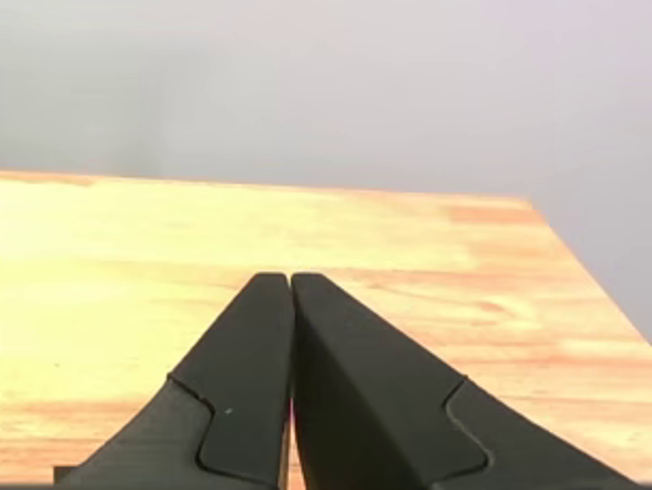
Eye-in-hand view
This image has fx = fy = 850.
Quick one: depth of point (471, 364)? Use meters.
0.411 m
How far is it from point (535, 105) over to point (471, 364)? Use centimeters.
76.7 cm
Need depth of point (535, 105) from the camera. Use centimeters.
111.3 cm
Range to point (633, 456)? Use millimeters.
377 mm
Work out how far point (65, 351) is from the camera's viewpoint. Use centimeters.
36.7 cm
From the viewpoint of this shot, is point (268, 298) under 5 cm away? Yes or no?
No
